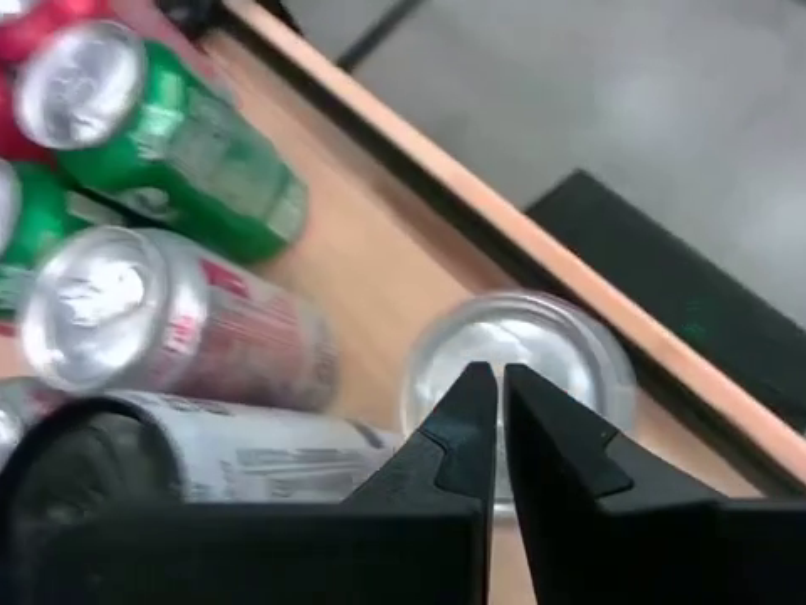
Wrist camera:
In three-dimensional space, how far apart are the silver cola can at (148, 318) and the green can at (148, 136), in centimetres? Digits only.
7.4

If I'm looking through this camera, how far away is the green can at (148, 136), in centimetres? Digits only.
19.8

Please work out how wide the green can at (148, 136) is. Give it in centimetres. Digits only.
5.8

Find the depth of the silver cola can at (148, 318). Give it in centimetres. Digits only.
16.9

